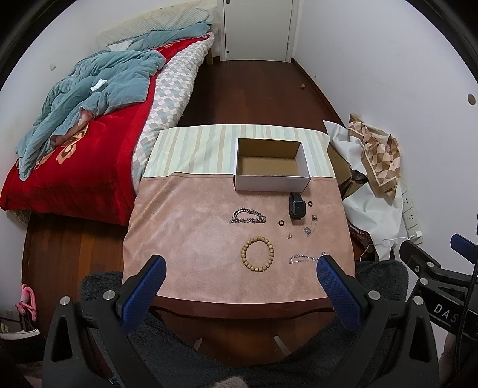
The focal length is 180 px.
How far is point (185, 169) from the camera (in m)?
0.487
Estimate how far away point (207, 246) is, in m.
0.401
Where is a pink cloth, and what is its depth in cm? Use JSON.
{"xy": [191, 238], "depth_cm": 40.8}
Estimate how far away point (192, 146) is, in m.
0.536
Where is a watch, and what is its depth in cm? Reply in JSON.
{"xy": [296, 205], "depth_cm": 39.6}
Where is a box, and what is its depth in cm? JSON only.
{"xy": [270, 183], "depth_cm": 42.6}
